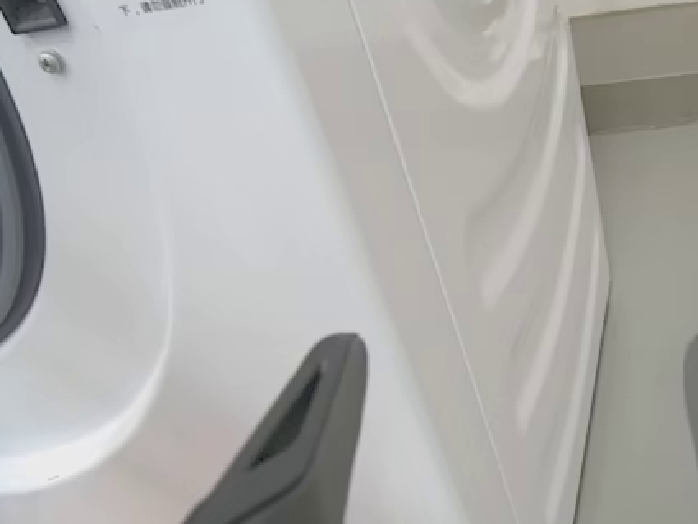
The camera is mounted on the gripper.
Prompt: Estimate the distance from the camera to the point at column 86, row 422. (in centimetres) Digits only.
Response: 44.5

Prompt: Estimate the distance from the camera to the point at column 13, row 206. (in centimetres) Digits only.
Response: 36.2

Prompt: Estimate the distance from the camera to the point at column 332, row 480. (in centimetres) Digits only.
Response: 8.5

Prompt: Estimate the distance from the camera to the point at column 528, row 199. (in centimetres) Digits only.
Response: 49.0

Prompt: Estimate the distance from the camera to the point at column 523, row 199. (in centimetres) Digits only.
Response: 48.3

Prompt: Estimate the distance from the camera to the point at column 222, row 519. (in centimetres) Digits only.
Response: 7.4

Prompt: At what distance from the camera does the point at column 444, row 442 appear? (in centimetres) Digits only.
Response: 35.3

